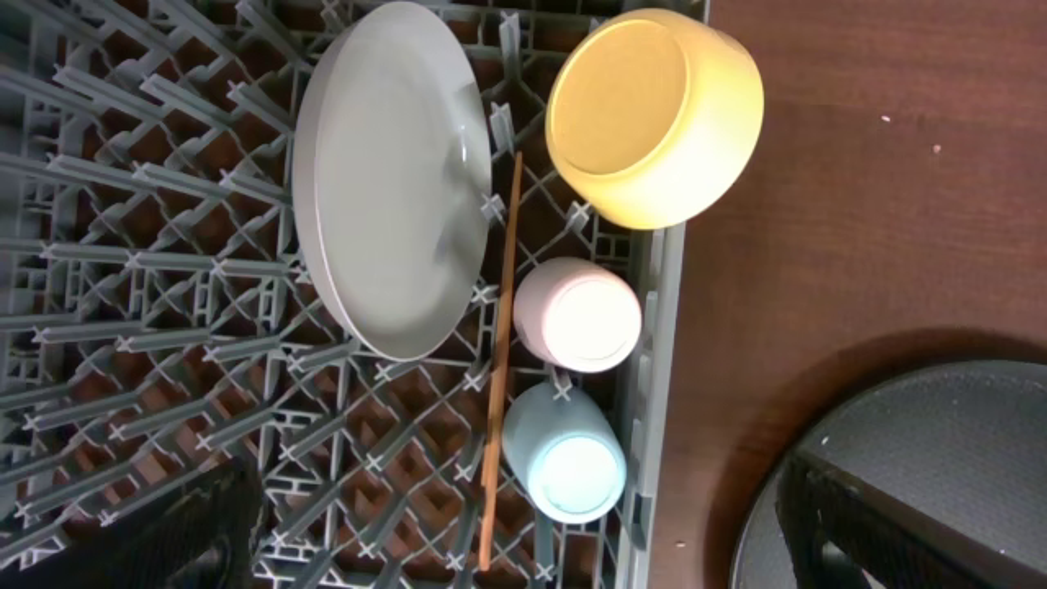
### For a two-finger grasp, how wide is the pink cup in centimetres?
7.8 cm

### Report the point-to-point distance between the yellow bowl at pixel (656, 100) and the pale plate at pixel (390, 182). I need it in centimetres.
14.7 cm

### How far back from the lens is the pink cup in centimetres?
29.4 cm

